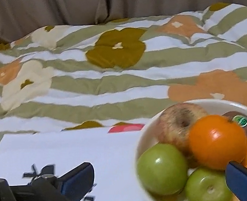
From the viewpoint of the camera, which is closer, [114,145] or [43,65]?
[114,145]

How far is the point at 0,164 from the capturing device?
0.334 m

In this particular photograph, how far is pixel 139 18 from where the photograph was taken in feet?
3.946

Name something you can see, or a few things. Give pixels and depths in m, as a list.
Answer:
- reddish apple (178, 121): 0.253 m
- large orange (218, 141): 0.190 m
- white bowl (223, 104): 0.306 m

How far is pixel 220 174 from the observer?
199 millimetres

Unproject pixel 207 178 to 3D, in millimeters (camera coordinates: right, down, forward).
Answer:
(80, 75, 200)

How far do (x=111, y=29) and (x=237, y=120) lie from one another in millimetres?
831

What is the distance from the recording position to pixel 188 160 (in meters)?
0.237

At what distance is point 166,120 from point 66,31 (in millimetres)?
994

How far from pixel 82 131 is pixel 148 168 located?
178 millimetres

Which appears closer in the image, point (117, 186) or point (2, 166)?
point (117, 186)

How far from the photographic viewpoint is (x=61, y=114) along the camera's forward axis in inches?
27.75

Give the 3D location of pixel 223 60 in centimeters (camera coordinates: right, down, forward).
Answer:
(33.4, -14.0, 71.0)

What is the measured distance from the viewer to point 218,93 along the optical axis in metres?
0.622

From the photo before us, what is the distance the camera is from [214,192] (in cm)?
19.4

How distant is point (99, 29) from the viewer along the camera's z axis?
3.392ft

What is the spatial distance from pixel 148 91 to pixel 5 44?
45.57 inches

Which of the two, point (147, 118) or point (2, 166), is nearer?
point (2, 166)
